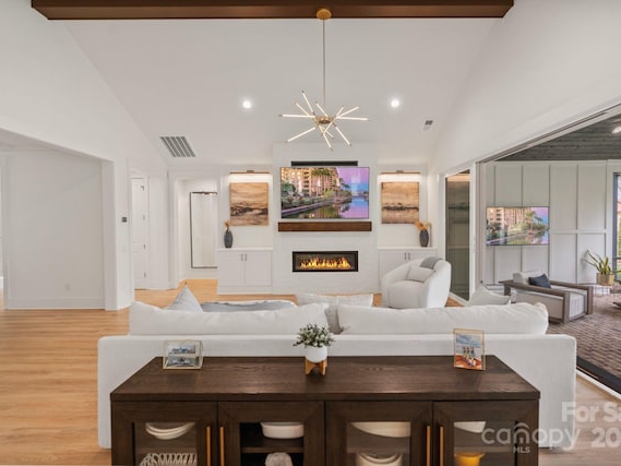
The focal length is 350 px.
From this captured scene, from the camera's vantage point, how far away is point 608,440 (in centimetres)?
217

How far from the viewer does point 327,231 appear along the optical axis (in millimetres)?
6624

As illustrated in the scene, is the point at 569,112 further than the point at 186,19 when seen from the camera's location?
No

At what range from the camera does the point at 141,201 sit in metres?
7.39

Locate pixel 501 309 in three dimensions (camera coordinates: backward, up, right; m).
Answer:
(-2.14, -0.48, 1.19)

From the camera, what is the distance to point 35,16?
412 centimetres

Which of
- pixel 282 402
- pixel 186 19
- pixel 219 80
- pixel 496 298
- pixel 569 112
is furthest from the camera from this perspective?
pixel 219 80

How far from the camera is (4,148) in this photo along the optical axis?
5.75 m

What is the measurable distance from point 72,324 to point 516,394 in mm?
5463

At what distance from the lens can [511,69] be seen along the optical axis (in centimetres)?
394

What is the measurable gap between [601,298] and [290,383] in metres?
6.63

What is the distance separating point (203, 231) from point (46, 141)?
4536 millimetres

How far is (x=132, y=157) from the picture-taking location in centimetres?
623

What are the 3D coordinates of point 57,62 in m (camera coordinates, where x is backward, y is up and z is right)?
(-4.46, 2.10, -3.11)

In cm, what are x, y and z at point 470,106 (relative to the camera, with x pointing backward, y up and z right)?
(-509, 187, 238)

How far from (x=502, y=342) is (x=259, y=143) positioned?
5675 millimetres

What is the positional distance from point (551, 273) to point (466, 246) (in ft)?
9.17

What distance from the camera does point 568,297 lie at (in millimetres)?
4382

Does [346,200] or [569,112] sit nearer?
[569,112]

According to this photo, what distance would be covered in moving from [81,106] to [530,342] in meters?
5.81

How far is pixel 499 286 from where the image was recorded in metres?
6.84

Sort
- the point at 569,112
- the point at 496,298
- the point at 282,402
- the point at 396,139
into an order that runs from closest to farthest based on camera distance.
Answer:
the point at 282,402 < the point at 496,298 < the point at 569,112 < the point at 396,139

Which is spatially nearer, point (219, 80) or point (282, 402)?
point (282, 402)
